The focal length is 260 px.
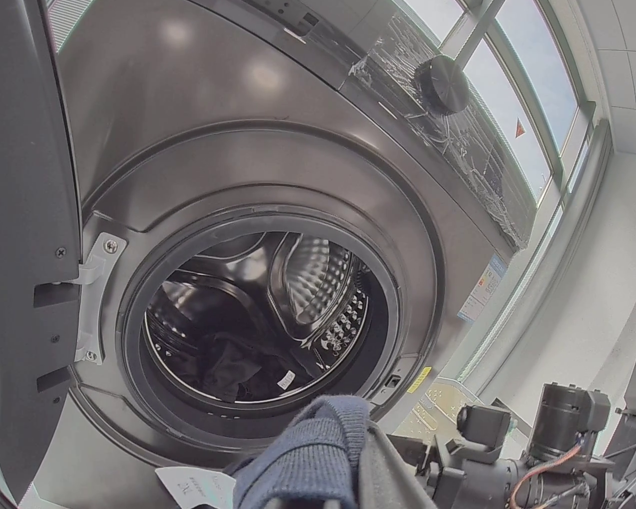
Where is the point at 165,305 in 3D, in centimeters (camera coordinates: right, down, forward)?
(-31.9, 9.9, 49.6)

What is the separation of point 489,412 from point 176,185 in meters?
0.291

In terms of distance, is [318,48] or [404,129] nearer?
[318,48]

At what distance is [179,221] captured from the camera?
0.653ft

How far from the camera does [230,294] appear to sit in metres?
0.520

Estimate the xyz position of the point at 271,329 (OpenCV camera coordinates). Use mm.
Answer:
(-107, 168, 574)

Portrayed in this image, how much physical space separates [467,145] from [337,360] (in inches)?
14.15

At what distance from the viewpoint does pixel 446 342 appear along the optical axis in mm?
359

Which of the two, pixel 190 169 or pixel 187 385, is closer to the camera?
pixel 190 169

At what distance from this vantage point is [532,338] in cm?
165.0

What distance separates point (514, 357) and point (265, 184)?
2411 mm

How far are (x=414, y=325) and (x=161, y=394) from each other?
33.0 centimetres

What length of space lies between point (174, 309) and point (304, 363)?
11.75 inches

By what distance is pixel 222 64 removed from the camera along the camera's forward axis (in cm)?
16.6

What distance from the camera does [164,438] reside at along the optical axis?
0.248 meters

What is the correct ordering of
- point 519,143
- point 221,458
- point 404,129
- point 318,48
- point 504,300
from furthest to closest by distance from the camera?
point 504,300 → point 519,143 → point 221,458 → point 404,129 → point 318,48

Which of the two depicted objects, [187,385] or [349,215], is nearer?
[349,215]

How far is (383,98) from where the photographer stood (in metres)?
0.208

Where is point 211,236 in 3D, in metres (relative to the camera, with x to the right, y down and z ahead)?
(-0.086, -0.016, 0.206)

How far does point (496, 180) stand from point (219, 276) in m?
0.491

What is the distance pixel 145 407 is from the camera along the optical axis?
22.8 centimetres

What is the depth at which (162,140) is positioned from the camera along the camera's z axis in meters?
0.174

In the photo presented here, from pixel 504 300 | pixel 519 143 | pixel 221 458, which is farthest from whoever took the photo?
pixel 504 300
